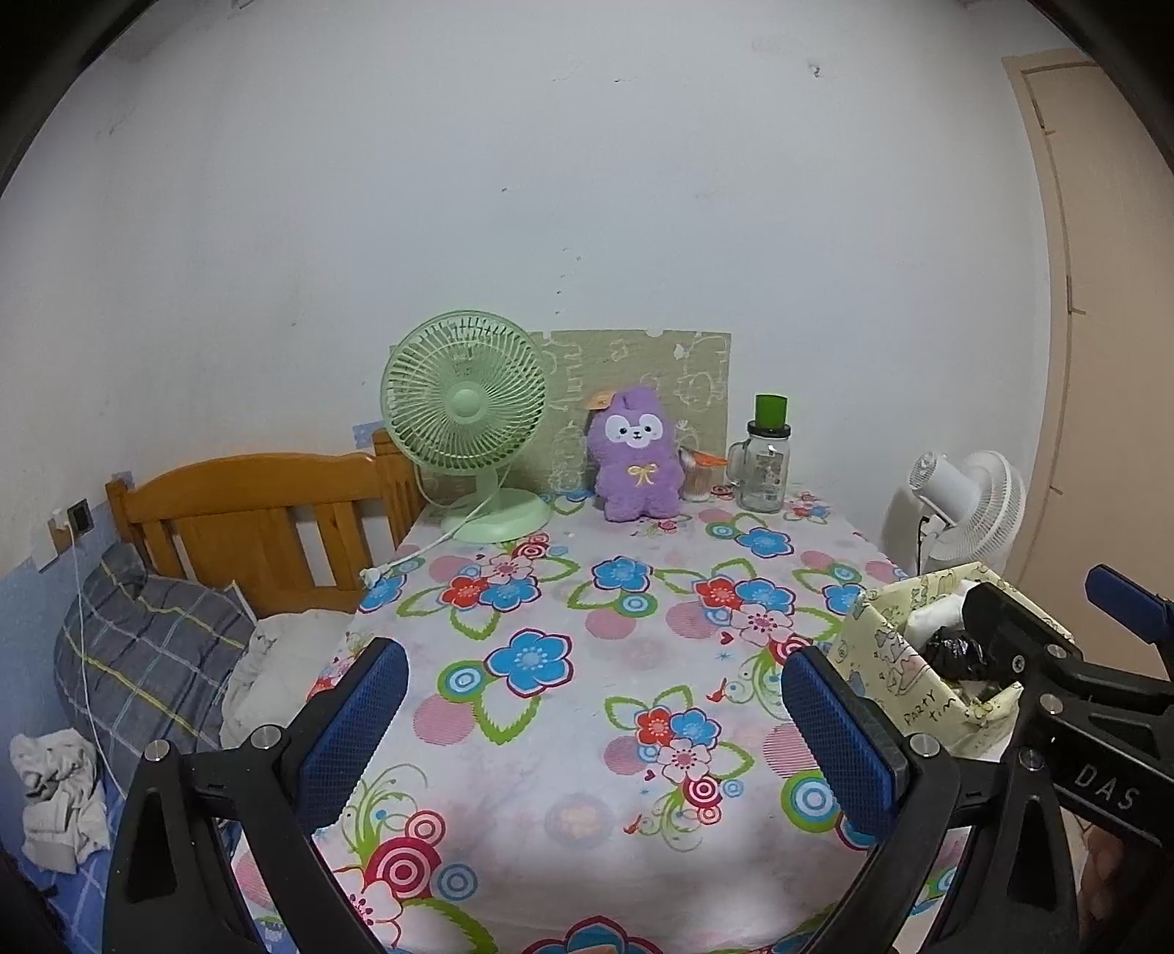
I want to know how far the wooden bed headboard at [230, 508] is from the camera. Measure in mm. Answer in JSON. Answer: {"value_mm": 723}
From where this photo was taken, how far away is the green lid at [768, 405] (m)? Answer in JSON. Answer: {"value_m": 0.65}
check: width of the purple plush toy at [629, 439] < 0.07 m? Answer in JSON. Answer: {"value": false}
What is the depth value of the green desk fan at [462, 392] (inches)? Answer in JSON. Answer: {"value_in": 20}
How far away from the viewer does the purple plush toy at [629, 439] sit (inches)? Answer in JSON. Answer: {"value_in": 27}
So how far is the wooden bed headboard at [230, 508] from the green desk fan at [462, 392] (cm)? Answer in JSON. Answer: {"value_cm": 66}
